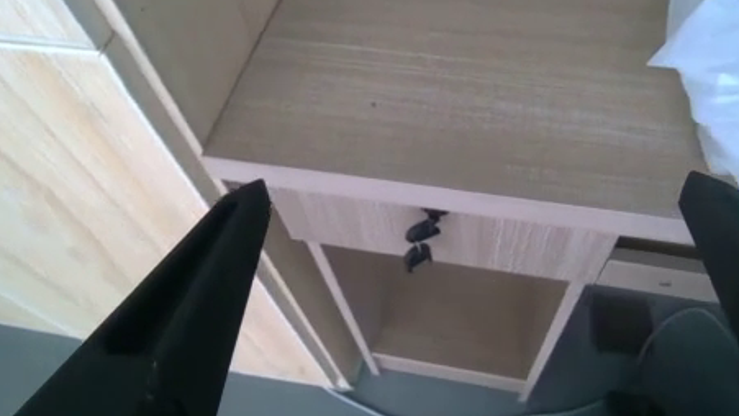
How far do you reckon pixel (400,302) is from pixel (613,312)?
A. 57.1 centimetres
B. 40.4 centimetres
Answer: B
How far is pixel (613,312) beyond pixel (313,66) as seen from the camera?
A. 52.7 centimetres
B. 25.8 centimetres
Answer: A
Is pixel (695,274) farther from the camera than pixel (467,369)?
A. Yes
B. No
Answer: B
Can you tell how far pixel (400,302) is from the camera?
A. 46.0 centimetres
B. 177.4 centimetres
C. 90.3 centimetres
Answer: C
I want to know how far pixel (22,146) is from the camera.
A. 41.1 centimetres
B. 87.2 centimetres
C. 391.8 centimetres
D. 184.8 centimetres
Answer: A
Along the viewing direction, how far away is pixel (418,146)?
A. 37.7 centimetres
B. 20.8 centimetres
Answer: A
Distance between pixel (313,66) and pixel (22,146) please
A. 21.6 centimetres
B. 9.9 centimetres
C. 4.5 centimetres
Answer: A
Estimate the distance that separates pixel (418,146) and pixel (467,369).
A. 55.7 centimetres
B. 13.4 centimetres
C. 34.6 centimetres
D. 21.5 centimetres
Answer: A
